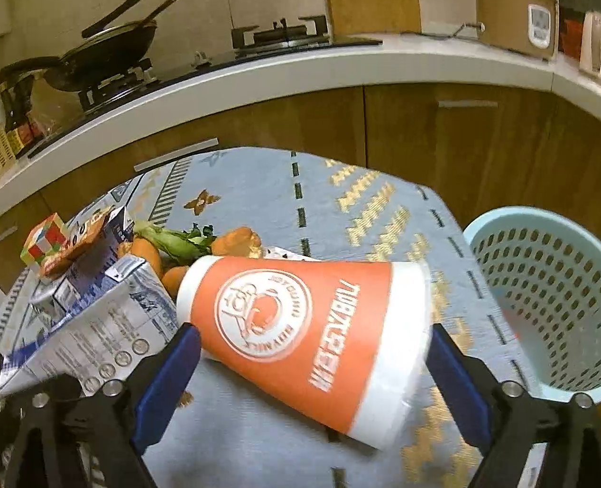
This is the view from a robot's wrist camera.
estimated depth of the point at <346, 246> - 21.4cm
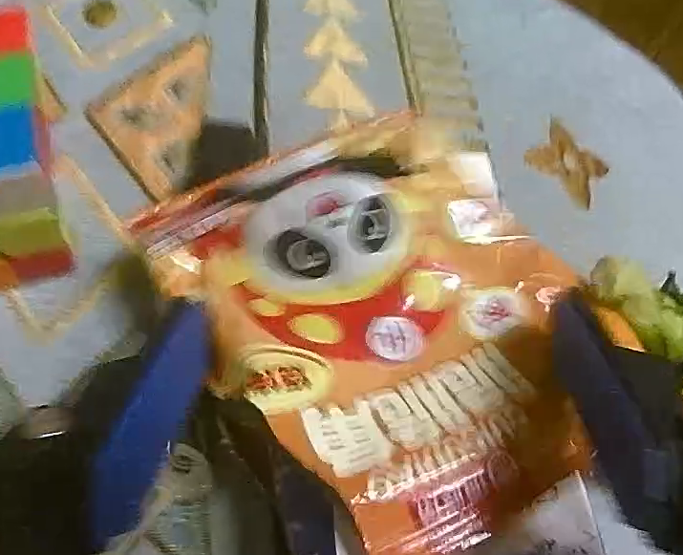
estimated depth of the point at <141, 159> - 18.1cm
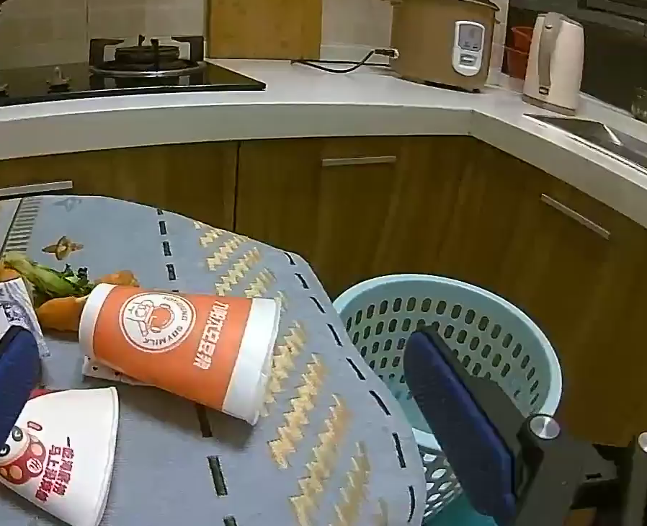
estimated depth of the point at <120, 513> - 18.9cm
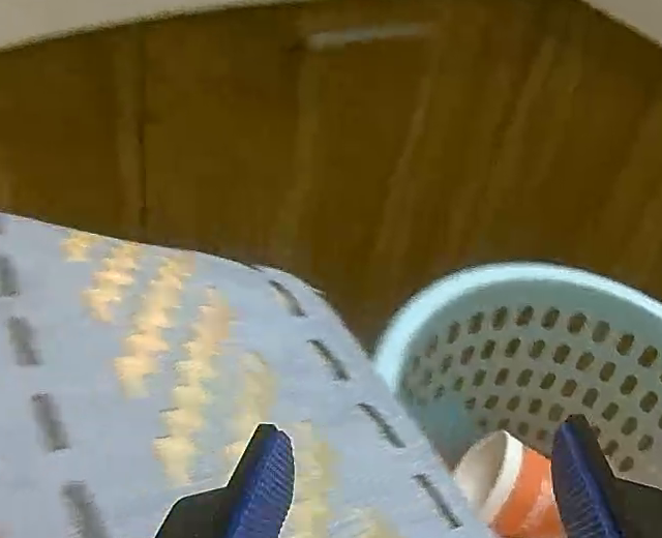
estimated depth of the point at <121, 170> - 44.4cm
